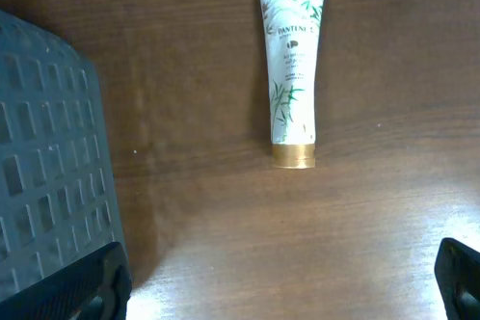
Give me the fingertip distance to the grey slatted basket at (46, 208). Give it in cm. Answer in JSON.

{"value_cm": 23.8}

